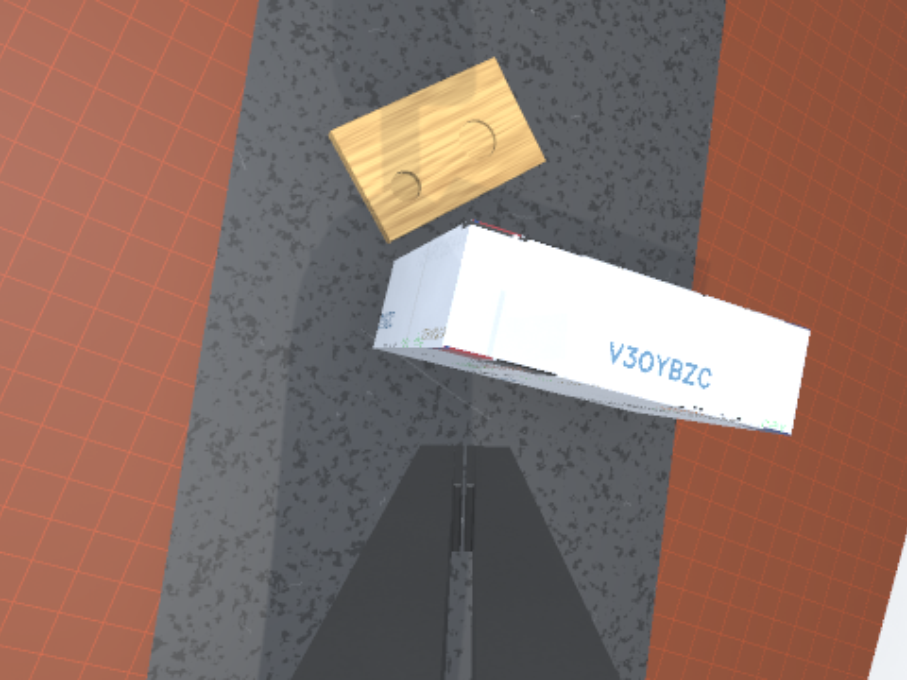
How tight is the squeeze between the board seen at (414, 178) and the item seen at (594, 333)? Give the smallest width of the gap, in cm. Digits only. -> 0.9
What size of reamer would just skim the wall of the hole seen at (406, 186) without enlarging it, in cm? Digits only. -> 1.5
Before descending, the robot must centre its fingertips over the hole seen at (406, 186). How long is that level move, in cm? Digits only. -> 11.0
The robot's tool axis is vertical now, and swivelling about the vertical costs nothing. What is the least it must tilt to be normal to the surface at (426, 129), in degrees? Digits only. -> 0
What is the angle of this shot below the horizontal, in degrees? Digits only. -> 73
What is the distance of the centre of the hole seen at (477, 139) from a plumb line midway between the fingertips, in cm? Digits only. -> 14.9
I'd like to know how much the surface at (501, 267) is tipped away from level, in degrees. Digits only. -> 0
